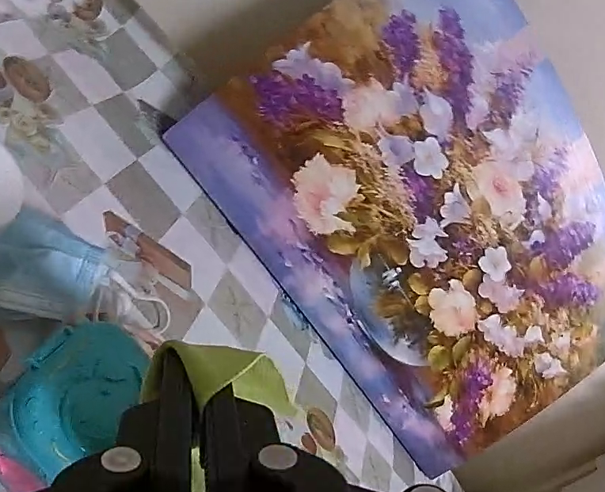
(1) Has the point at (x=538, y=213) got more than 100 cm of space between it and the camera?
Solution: no
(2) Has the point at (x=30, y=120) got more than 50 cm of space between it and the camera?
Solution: no
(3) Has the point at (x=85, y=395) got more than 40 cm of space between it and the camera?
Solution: no
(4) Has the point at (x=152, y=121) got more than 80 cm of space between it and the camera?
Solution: no
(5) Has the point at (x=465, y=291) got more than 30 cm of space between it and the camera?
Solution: yes
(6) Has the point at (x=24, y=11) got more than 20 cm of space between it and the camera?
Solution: yes
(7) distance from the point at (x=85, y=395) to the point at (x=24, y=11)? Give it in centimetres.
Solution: 40.2 cm
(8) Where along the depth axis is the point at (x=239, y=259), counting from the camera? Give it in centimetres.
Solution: 49.3 cm
